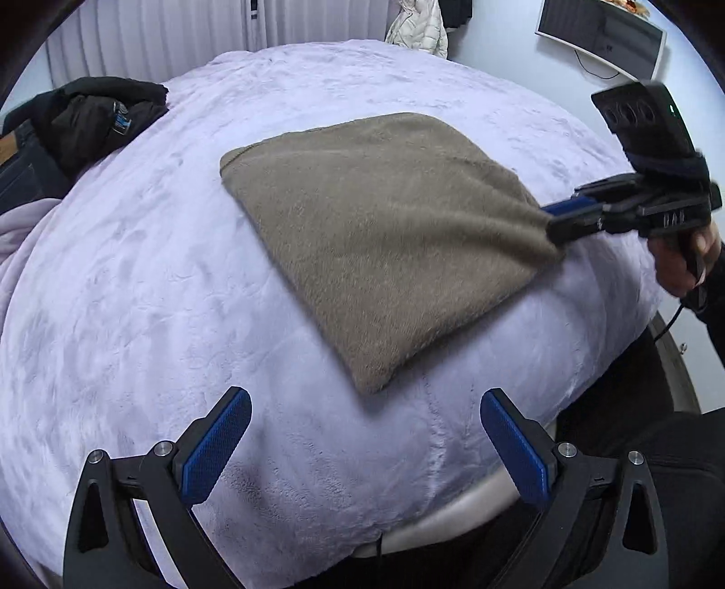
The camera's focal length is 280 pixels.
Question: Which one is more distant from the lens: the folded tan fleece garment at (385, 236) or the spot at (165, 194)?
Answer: the spot at (165, 194)

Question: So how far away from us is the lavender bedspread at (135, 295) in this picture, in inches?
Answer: 6.2 in

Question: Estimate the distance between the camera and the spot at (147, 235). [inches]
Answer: 7.6 in

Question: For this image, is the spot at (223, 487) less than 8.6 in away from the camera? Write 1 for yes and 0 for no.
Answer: 1

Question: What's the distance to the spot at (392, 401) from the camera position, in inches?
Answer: 5.1 in

